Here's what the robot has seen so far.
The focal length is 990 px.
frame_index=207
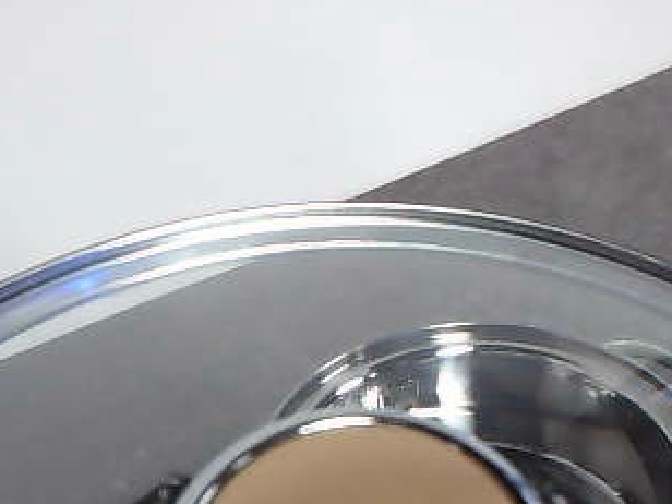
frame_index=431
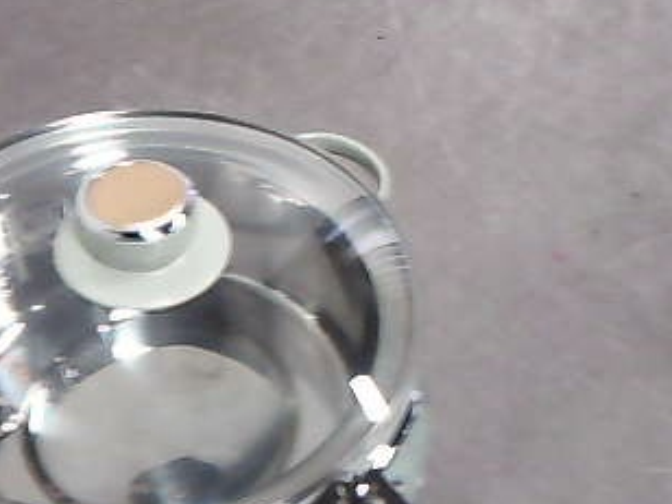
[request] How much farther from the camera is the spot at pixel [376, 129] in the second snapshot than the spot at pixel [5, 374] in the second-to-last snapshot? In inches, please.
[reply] 20.9 inches.
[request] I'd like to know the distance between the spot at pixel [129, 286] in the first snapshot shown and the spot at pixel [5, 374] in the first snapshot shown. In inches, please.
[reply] 1.2 inches.
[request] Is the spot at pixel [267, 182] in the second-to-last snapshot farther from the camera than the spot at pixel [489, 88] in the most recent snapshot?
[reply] Yes.
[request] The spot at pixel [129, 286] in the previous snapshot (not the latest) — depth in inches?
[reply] 8.0 inches.
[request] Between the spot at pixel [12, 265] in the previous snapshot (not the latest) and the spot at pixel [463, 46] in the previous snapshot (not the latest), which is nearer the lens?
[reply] The spot at pixel [12, 265] in the previous snapshot (not the latest).
